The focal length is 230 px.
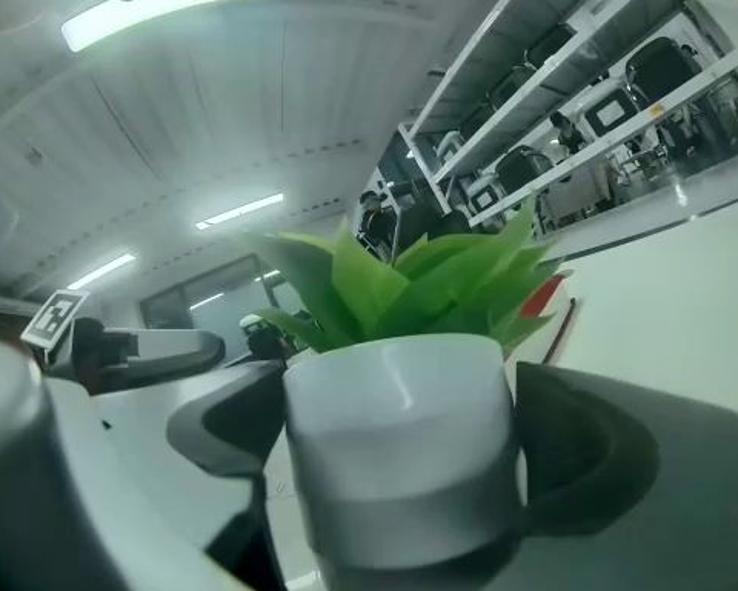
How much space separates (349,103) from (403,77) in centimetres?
67.4

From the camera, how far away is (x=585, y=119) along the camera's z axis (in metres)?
0.587

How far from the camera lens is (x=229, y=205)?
300.2 cm

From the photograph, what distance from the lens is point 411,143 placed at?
5.034 ft

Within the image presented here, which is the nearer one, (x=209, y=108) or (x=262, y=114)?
(x=209, y=108)

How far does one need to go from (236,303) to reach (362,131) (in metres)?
3.759

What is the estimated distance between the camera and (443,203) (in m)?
1.568

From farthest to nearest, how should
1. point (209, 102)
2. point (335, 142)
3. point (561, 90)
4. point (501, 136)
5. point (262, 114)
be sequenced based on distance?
point (335, 142) > point (262, 114) > point (209, 102) > point (501, 136) > point (561, 90)

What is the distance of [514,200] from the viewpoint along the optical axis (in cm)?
105.3

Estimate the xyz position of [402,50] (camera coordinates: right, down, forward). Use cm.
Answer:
(25.2, -237.5, 149.2)

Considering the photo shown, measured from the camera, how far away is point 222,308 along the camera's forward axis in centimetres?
417.1

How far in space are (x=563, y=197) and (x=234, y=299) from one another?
17.594ft

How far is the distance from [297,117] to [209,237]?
268.4 centimetres

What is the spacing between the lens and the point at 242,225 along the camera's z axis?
3.818 meters

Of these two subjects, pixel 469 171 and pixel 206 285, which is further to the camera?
pixel 206 285

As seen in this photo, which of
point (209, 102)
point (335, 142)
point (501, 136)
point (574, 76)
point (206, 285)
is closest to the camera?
point (574, 76)

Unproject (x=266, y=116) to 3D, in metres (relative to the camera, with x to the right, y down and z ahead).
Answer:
(-1.076, -1.710, 1.810)

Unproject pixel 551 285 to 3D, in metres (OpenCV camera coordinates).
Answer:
(0.239, -0.005, 0.253)

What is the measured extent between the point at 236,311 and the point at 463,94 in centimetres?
475.9

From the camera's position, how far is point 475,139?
1058 millimetres

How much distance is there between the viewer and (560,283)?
0.248 metres

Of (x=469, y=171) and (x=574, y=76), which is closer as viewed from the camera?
(x=574, y=76)

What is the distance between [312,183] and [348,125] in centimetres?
129.3
